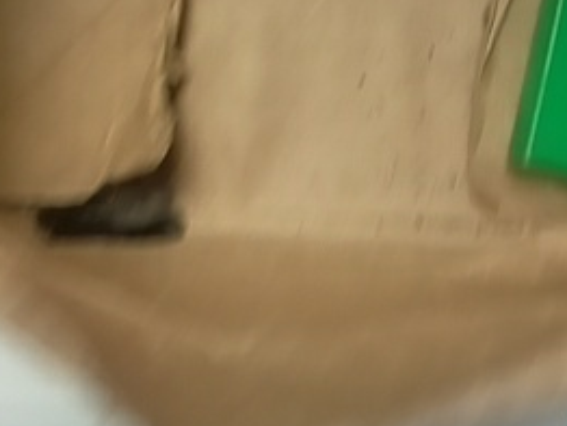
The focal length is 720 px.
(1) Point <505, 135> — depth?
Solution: 25.3 centimetres.
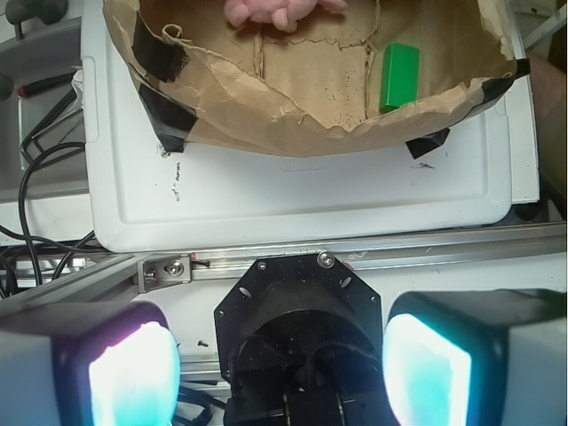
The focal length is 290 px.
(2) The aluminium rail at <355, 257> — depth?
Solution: 28.2 centimetres.
